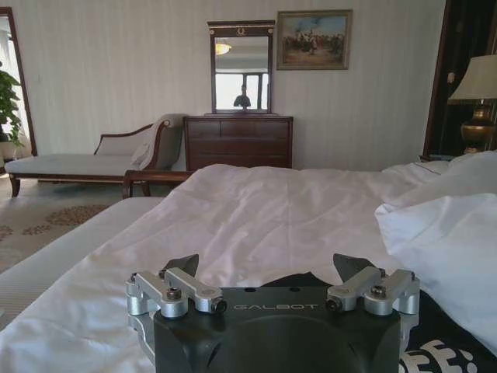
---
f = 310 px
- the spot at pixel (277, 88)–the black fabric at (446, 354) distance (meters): 3.38
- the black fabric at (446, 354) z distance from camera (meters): 0.39
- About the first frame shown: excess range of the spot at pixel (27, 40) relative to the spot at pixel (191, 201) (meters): 2.44
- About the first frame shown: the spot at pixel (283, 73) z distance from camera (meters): 3.43
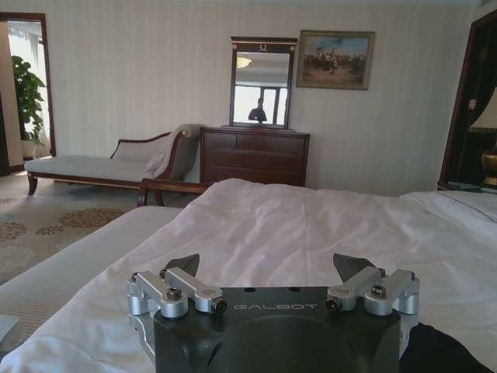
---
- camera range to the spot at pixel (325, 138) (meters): 3.54
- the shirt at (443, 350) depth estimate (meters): 0.52
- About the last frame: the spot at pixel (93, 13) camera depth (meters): 3.53
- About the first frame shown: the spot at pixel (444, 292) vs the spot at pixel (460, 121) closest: spot at pixel (444, 292)
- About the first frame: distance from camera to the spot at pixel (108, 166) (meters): 3.12
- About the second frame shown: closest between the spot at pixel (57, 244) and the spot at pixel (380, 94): spot at pixel (57, 244)
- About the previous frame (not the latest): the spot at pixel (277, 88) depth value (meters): 3.48
